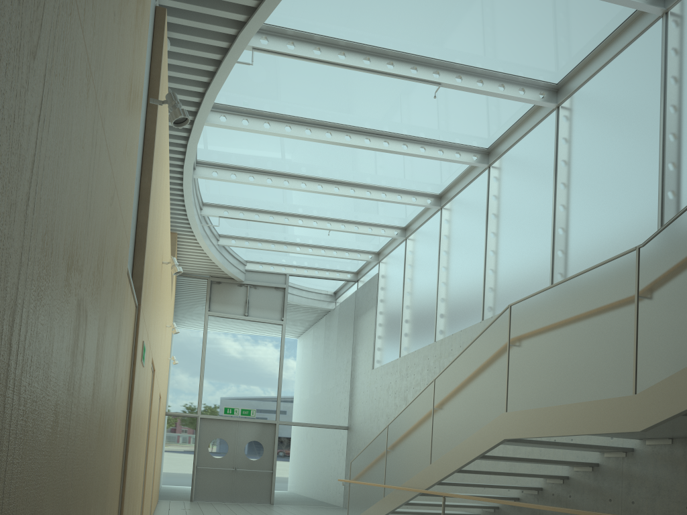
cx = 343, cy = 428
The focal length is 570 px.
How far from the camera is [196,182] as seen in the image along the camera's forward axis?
1002 cm

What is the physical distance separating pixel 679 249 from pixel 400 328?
883 cm

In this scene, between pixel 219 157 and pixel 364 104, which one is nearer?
pixel 364 104

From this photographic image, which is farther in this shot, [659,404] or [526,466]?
[526,466]

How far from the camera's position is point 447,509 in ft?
31.1

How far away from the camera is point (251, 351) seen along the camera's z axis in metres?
14.7

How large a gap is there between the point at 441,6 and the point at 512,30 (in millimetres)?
935

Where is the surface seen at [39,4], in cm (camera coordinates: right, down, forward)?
(-53, -73, 99)

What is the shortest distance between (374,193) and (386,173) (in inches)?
22.7

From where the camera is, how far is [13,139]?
91 cm

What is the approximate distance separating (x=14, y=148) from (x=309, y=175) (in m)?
9.80

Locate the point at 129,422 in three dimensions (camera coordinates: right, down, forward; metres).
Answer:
(-1.38, -0.03, 3.69)

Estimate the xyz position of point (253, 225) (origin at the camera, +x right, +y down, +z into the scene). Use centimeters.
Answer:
(-193, -436, 1227)

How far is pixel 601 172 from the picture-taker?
655 centimetres

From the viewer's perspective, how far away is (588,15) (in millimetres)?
6152

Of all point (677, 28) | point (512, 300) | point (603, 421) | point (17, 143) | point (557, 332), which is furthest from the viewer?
point (512, 300)

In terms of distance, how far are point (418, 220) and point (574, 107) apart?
15.7 ft

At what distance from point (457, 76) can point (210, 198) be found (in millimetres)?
5499

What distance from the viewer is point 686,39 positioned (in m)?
5.53

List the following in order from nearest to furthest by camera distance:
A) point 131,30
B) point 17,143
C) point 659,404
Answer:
point 17,143 → point 131,30 → point 659,404

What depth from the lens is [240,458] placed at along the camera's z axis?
14526 millimetres

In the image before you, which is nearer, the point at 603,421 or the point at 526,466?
the point at 603,421

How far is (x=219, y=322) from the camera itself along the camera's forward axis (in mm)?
14501
